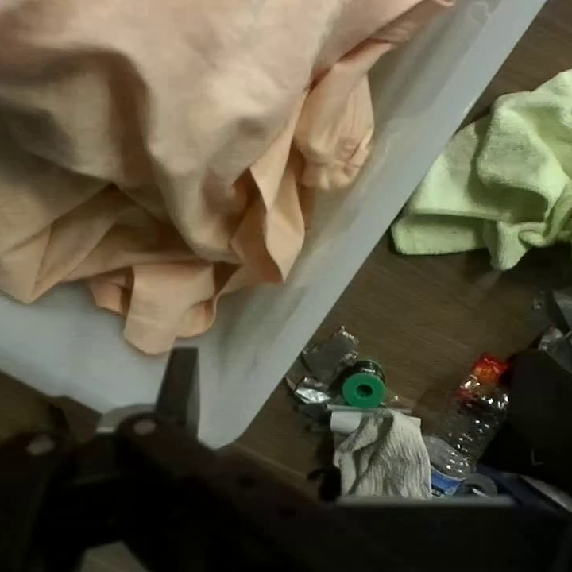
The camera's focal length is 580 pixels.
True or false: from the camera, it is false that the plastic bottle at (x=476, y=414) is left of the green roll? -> true
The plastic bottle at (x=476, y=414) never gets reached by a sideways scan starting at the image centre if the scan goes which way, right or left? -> left
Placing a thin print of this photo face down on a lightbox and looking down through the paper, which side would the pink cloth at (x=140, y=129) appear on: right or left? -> right
